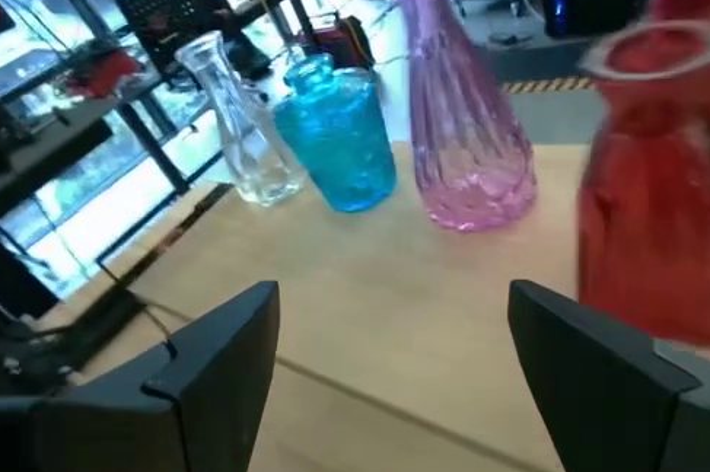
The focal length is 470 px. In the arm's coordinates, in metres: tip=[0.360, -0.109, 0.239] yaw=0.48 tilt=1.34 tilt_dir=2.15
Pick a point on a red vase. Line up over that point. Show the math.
Red vase: pixel (674, 174)
Spot straight below the gripper: below the image
Offset right in the image ≈ 0.083 m
Offset up in the image ≈ 0.049 m
Image right, in the arm's axes = (cos(yaw), sin(yaw)) = (cos(0.48), sin(0.48)) = (0.887, 0.462)
Image up, in the arm's axes = (-sin(yaw), cos(yaw)) = (-0.462, 0.887)
Move = offset right * image right + offset up * image up = 0.083 * (0.887, 0.462) + 0.049 * (-0.462, 0.887) = (0.051, 0.082) m
Target = tip + move = (0.360, -0.109) + (0.051, 0.082) = (0.411, -0.027) m
Distance to move = sqrt(0.051^2 + 0.082^2) = 0.097 m
Already lined up (within 0.02 m)? 0.097 >= 0.02, so no
